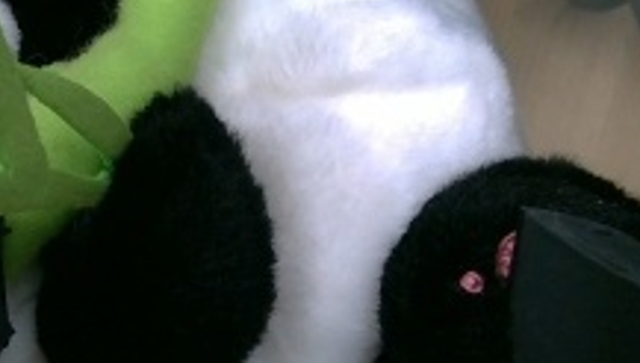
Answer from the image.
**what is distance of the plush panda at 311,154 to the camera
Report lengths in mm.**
It's 116 millimeters away.

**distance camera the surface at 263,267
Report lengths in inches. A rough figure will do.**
Roughly 4 inches from the viewpoint.

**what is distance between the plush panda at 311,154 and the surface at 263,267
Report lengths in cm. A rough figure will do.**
About 2 centimeters apart.

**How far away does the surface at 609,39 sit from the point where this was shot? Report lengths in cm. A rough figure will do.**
Maybe 24 centimeters.

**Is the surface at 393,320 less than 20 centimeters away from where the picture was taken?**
Yes

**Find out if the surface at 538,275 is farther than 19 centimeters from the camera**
No

